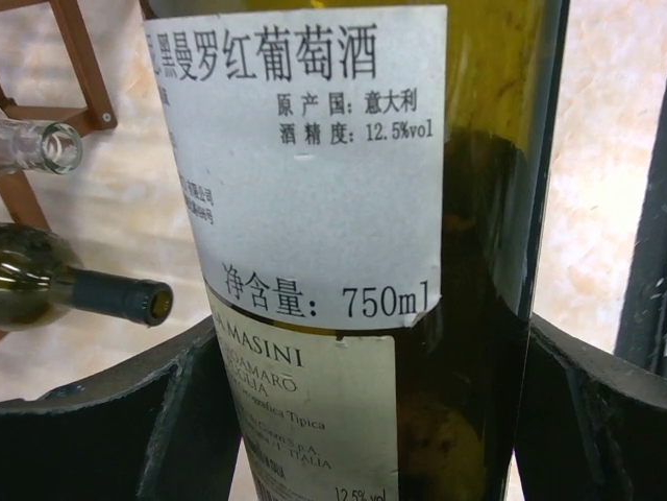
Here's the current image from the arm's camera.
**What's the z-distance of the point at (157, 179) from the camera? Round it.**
17in

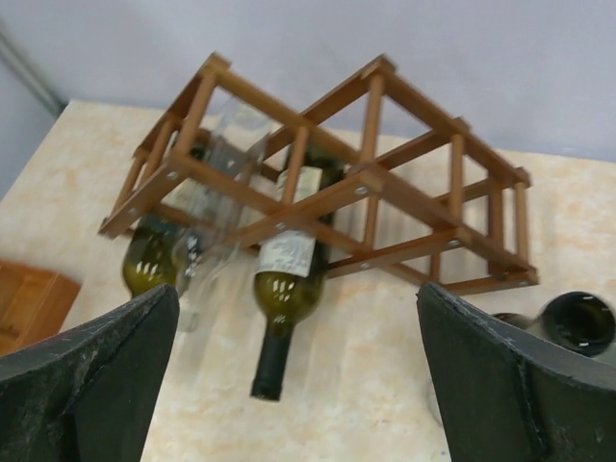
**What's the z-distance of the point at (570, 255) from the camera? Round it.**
19in

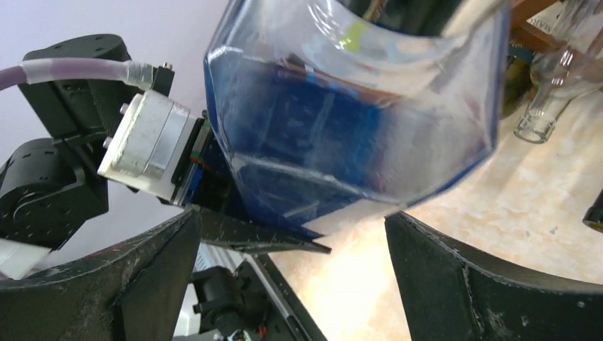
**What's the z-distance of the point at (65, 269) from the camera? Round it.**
3in

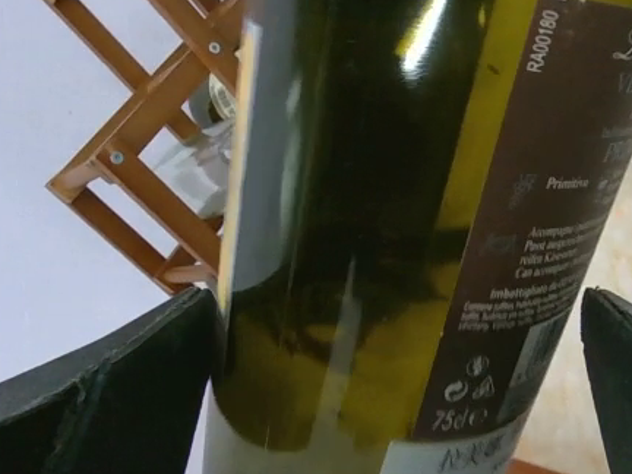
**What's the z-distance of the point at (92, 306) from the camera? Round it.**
26in

